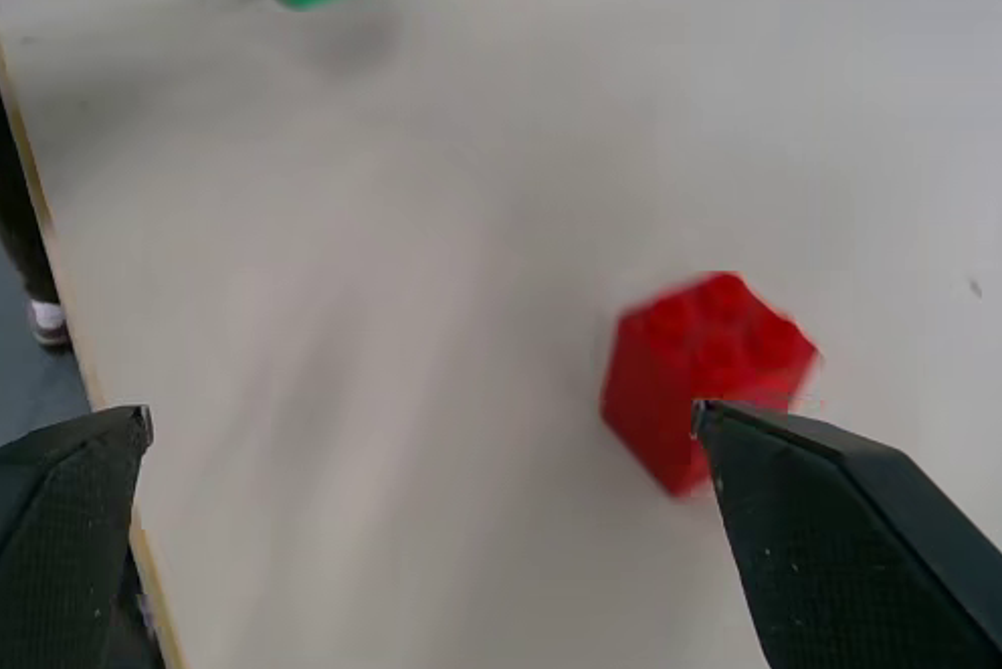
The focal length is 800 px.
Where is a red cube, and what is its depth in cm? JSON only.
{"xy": [695, 376], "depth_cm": 17.6}
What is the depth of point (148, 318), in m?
0.253
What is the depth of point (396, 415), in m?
0.221
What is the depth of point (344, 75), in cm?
34.1
